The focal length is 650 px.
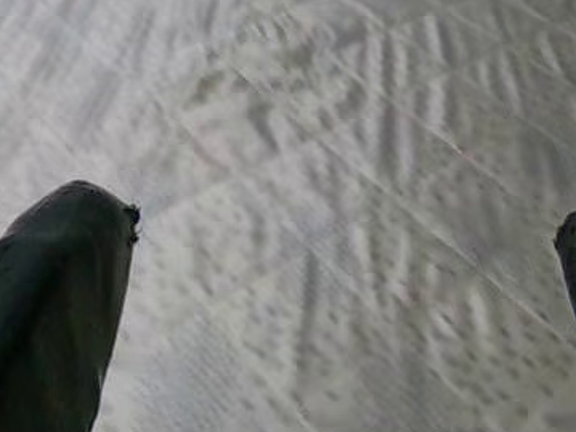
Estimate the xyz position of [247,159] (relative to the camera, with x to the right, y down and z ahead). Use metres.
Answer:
(-0.035, -0.049, 0.576)

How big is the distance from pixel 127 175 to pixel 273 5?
30.6 cm

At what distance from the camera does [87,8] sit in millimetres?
712

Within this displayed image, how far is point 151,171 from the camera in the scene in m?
0.559

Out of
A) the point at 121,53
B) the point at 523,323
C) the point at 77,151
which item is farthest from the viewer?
the point at 121,53

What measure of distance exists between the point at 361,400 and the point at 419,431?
0.041 m

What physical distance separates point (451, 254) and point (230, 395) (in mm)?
211

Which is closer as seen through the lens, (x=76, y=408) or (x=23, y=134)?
(x=76, y=408)

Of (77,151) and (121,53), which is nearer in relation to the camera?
(77,151)

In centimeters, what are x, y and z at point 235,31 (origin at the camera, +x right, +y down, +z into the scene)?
(-5.8, -20.0, 70.5)

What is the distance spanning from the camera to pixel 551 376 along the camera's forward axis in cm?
46.1

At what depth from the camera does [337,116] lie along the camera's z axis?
0.626 meters

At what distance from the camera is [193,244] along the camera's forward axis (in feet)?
1.678

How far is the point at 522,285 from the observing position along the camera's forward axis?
51.2cm

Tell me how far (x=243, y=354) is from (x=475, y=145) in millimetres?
308

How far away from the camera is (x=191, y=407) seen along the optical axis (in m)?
0.427

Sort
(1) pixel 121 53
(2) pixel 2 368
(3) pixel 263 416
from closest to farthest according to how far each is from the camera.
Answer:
(2) pixel 2 368, (3) pixel 263 416, (1) pixel 121 53

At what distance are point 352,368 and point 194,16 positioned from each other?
44.4cm

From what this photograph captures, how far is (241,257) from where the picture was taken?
507 millimetres

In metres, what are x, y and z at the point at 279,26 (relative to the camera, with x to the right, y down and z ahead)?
(-0.009, -0.209, 0.717)

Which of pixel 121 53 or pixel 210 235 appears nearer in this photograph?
pixel 210 235

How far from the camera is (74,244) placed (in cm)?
7.8

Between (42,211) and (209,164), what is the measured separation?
48.9 centimetres
